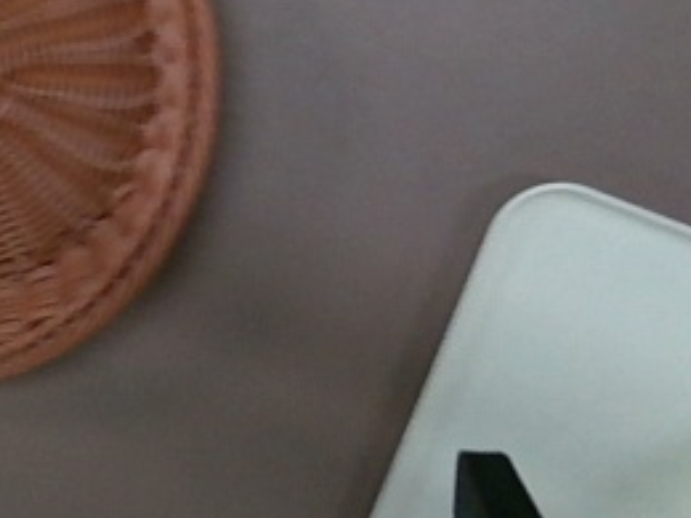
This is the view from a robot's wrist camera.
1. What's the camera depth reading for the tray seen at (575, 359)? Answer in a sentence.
It's 0.517 m away.
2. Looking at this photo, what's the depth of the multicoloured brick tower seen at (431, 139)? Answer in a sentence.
This image doesn't seem to have a multicoloured brick tower in it.
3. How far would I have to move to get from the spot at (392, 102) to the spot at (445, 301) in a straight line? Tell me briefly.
Somewhere around 0.100 m.
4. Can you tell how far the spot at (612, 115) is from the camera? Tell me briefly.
About 0.499 m.
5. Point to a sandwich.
I can't find the sandwich in this picture.
